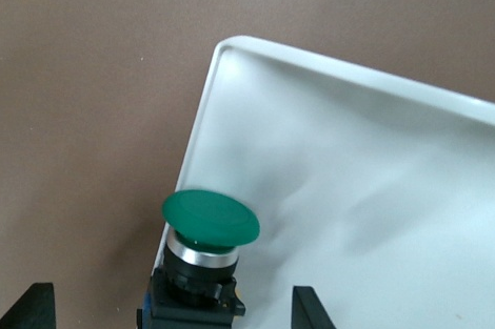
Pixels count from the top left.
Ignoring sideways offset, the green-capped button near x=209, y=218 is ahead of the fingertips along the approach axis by 0.031 m.
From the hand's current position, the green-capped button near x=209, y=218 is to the right.
